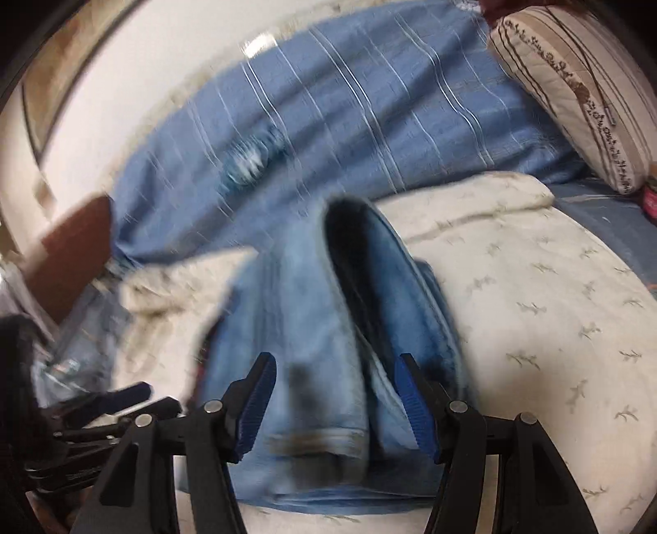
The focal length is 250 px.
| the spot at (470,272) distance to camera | 0.201 meters. |
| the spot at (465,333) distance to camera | 0.168 meters. |
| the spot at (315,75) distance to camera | 0.333 meters. |
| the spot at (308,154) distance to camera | 0.391 meters. |
